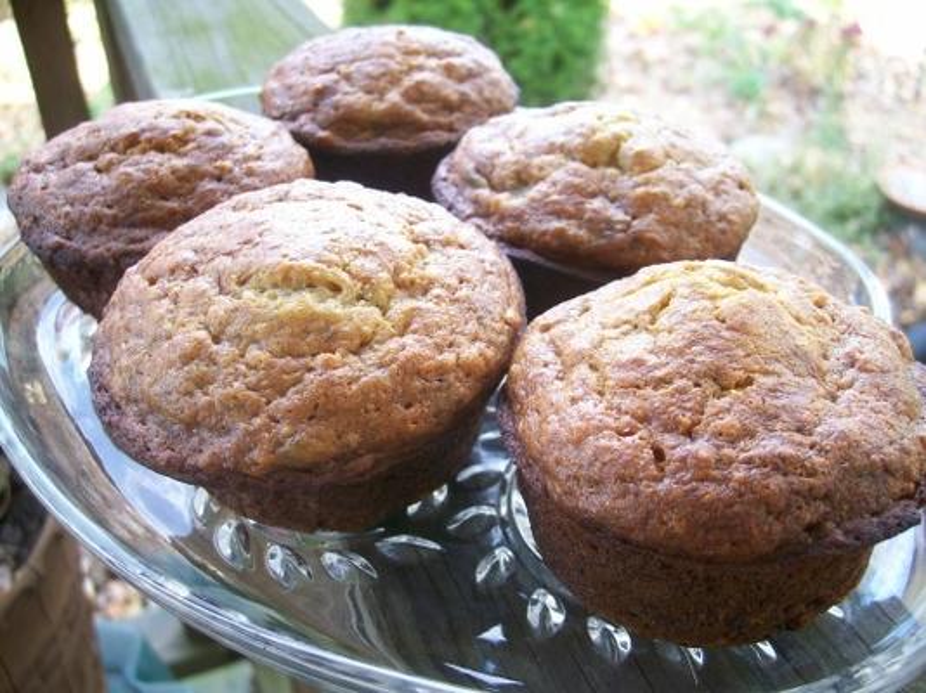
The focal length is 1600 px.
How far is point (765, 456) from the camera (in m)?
0.259
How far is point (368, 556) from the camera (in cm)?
29.6
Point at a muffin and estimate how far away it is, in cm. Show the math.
Position in the image: (307, 350)
Edges: (92, 388), (522, 316)
Size in pixels = √((522 − 92)² + (388 − 316)²) = 436 px
Real size ≈ 7.8 cm
Depth = focal length × real size ÷ size in pixels = 1600 × 7.8 ÷ 436 = 28.6 cm
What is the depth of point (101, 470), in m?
0.302
